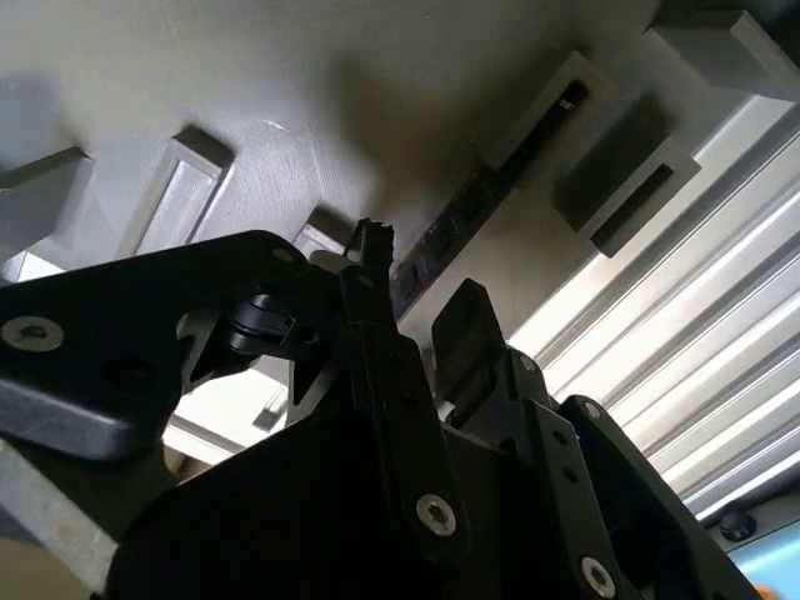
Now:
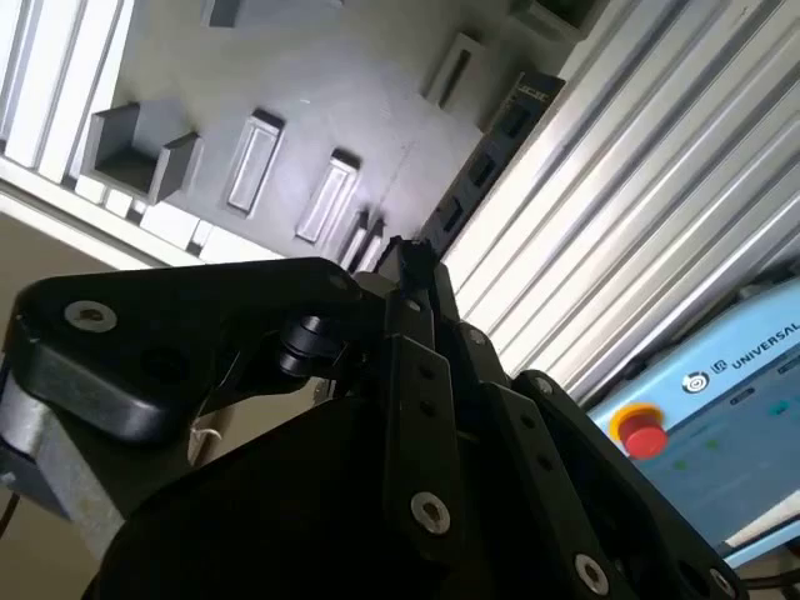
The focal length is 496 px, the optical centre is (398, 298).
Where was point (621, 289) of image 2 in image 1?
[731, 420]
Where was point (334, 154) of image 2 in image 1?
[313, 217]
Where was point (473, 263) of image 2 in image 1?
hidden
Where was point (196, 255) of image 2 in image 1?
hidden
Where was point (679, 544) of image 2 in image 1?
on the gripper
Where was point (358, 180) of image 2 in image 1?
hidden
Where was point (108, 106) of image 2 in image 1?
out of view
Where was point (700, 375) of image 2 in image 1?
out of view
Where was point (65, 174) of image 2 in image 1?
out of view
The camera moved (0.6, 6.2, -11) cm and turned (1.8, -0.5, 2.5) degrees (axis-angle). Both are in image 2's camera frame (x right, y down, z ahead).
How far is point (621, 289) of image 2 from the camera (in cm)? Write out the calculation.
Same point in image 1: (731, 420)
Lens distortion: small
With the camera's turn undone = (731, 420) rotated by (-1.8, 0.5, -2.5) degrees = (745, 422)
Disparity in y = 422 − 289 = 133 px
Pixels from centre = 422 − 298 = 124 px
Depth = (focal length × move down − pixels from centre × move ahead) ÷ disparity = (496 × 6.2 − 124 × (-11)) ÷ 133 = (3075.2 − (-1364)) ÷ 133 = 4439.2 ÷ 133 = 33.4 cm
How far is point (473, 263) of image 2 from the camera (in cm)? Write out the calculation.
Same point in image 1: hidden, so can't triangulate
Estimated depth ≈ 32.2 cm
